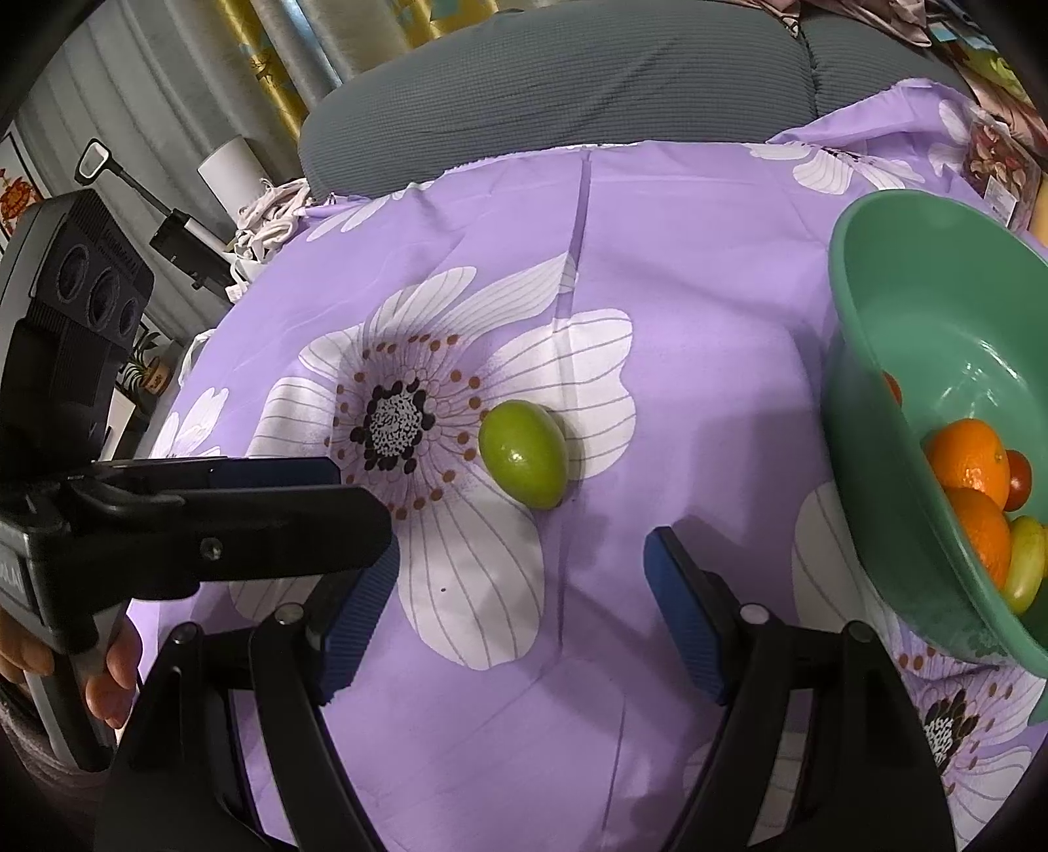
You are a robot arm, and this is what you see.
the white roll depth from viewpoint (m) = 0.71
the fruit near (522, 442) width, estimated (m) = 0.03
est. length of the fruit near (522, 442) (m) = 0.05
